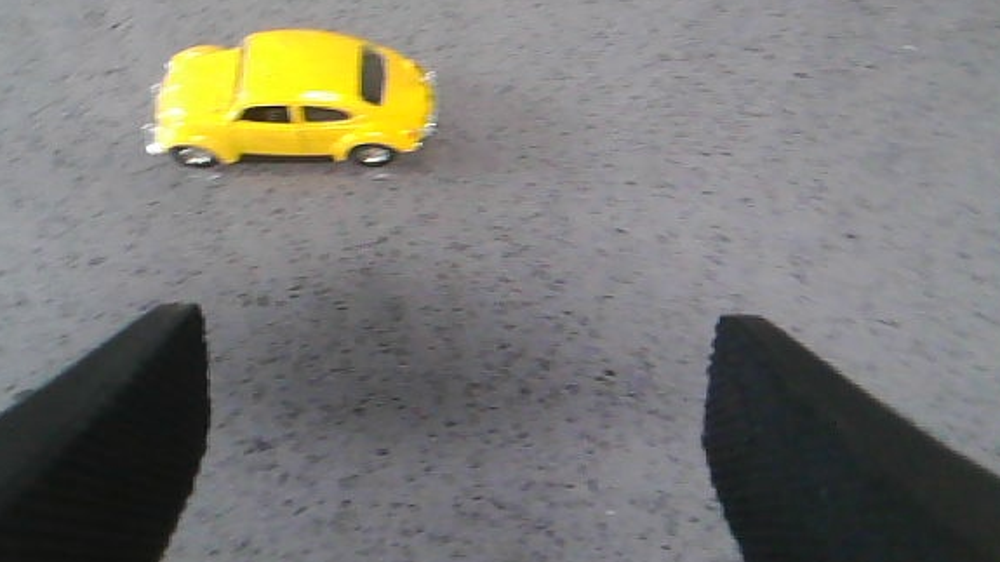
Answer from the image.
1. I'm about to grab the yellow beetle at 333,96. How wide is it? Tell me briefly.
About 4.8 centimetres, judging by the image.
